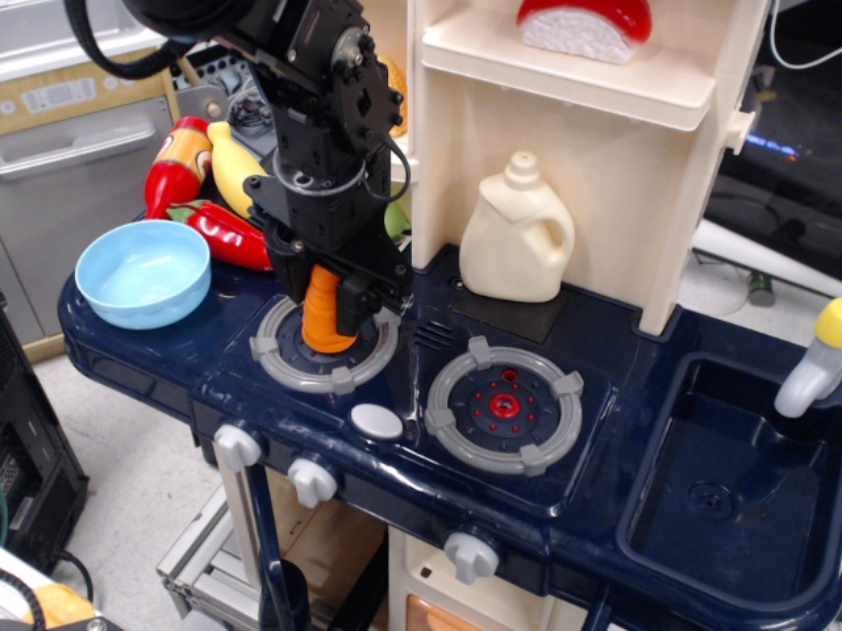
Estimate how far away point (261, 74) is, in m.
0.314
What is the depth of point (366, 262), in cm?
37.5
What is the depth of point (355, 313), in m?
0.398
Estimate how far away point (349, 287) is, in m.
0.385
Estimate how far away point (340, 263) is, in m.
0.396
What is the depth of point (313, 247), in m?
0.379
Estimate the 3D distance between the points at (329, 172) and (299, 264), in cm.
10.1
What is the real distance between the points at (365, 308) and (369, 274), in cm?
2.1
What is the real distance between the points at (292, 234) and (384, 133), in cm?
8.9
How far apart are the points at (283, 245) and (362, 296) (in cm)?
5.0
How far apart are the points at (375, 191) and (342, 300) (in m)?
0.057
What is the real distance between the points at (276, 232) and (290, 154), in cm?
7.0
